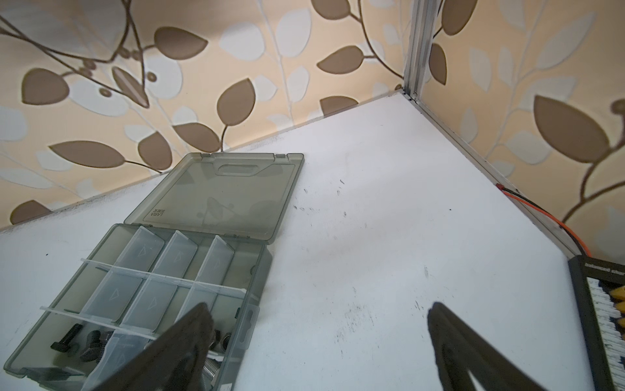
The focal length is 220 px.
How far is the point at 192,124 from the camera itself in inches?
19.69

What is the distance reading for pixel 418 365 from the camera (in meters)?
0.244

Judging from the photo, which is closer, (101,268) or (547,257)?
(547,257)

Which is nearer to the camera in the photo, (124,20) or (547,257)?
(547,257)

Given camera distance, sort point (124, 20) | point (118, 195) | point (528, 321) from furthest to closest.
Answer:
point (118, 195) → point (124, 20) → point (528, 321)

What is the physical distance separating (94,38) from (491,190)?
0.688 meters

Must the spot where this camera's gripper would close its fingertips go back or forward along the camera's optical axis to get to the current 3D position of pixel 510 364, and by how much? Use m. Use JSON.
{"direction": "back", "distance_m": 0.031}

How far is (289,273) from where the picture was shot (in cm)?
32.9

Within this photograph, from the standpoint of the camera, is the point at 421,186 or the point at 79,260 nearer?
the point at 421,186

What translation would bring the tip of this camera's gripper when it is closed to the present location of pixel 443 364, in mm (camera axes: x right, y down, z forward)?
(47, 11, -12)

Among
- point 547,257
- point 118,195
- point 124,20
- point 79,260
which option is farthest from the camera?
point 118,195

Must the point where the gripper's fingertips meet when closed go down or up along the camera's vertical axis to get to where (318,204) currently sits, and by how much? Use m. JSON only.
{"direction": "up", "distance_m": 0.025}

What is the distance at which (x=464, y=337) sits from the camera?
2.85 inches

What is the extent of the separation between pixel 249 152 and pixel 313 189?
204 mm

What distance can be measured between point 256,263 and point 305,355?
0.398ft

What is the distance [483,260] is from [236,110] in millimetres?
532

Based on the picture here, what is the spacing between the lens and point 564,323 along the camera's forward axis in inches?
9.55

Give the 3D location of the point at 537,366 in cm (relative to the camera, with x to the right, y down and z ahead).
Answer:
(22.5, 17.2, 22.7)

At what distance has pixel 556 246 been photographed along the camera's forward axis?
28.8cm

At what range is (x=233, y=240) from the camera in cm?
33.3

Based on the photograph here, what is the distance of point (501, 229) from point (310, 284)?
0.283 m

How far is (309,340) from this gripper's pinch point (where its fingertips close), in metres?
0.222

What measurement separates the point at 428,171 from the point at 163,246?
495mm

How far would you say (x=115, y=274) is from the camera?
324 mm

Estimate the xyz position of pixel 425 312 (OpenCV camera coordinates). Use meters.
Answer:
(0.130, 0.142, 0.271)

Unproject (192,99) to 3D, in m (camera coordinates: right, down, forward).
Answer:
(-0.271, -0.180, 0.465)

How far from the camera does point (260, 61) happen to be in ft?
1.487
